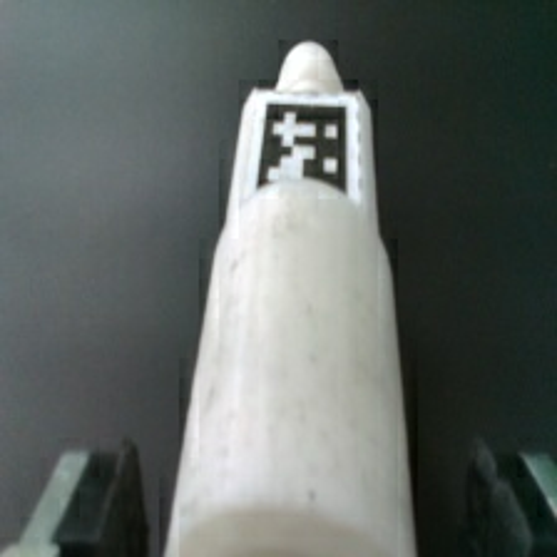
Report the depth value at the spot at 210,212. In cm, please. 14 cm
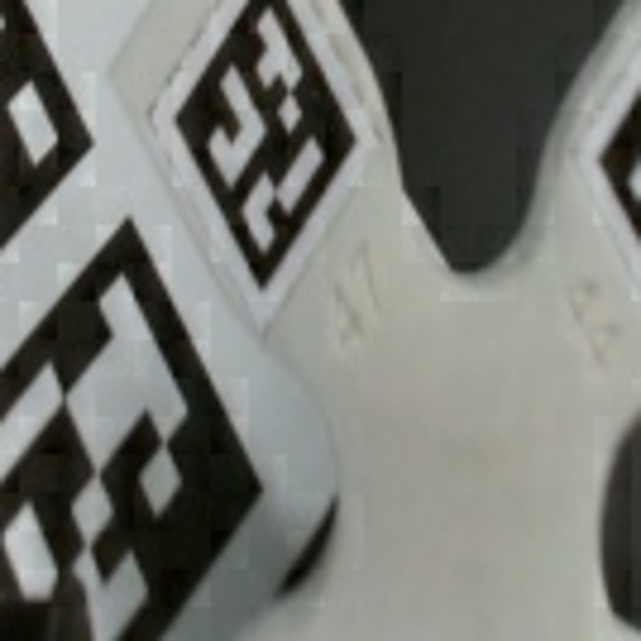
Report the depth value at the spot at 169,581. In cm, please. 15 cm
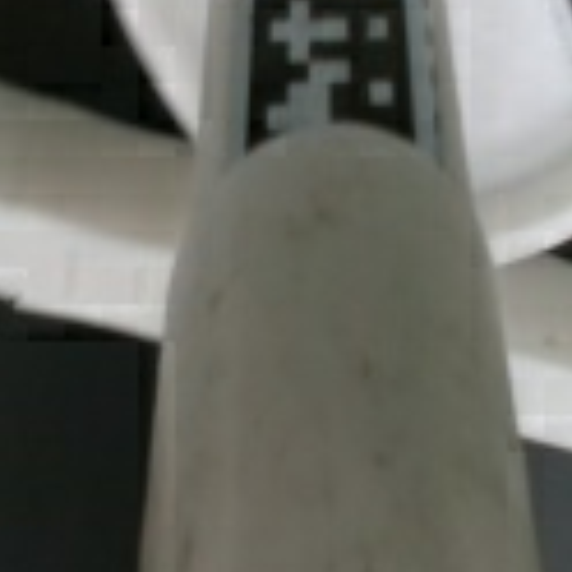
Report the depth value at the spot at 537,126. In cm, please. 22 cm
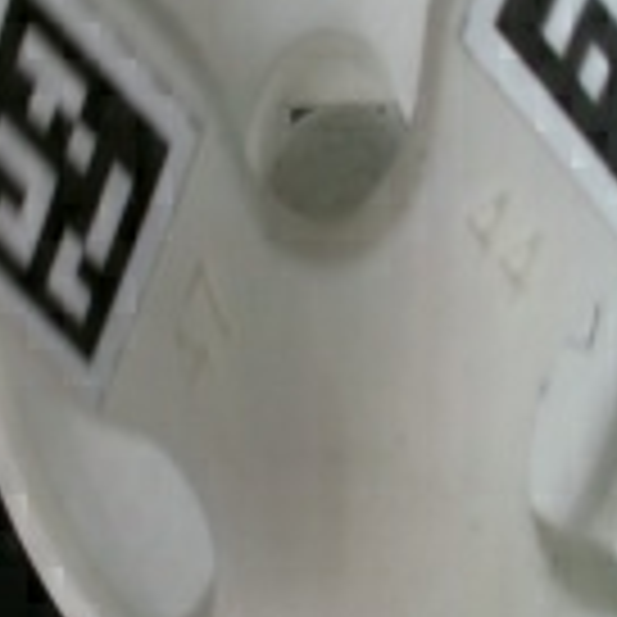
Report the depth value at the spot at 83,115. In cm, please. 8 cm
